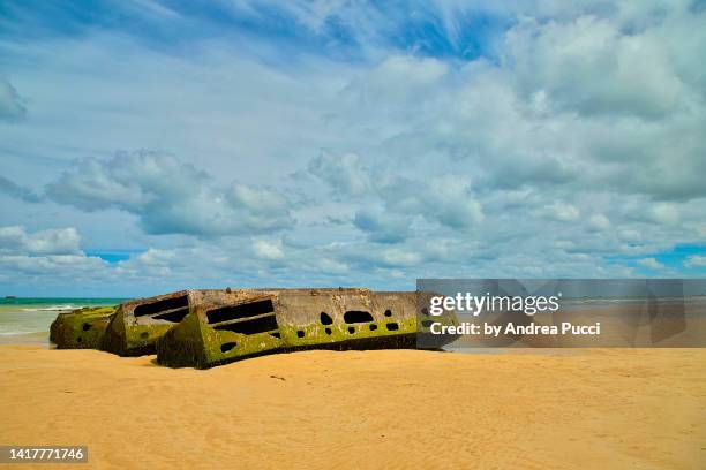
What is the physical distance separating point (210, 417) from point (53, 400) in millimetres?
2341

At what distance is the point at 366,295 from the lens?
13.2 meters

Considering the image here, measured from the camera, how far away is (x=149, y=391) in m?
7.75

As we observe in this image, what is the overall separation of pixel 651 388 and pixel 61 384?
9071 millimetres

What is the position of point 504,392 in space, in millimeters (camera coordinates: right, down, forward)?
(2275, 2361, 7945)

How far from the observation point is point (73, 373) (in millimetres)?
9062

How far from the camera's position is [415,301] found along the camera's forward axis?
45.5 ft

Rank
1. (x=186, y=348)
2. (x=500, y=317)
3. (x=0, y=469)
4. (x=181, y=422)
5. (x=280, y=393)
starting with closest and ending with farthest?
(x=0, y=469) → (x=181, y=422) → (x=280, y=393) → (x=186, y=348) → (x=500, y=317)

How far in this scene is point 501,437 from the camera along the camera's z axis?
223 inches

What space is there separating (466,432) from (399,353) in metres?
6.63

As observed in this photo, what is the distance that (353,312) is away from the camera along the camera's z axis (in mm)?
13305

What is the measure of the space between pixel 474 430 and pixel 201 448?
9.67 ft

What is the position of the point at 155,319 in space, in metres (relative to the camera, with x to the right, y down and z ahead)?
(-4.98, 2.13, 13.33)

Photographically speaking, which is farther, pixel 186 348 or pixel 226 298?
pixel 226 298

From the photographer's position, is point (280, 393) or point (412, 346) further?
point (412, 346)

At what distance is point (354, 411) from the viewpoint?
270 inches

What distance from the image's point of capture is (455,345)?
17109 millimetres

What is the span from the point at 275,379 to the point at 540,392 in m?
4.30

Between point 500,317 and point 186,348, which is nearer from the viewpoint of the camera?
point 186,348

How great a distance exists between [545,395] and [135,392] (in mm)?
5946

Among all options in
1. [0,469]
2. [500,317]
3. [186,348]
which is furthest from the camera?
[500,317]

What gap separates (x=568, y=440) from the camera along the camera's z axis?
5.56 m

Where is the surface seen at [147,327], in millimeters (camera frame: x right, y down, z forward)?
(-5015, 2262, 12906)
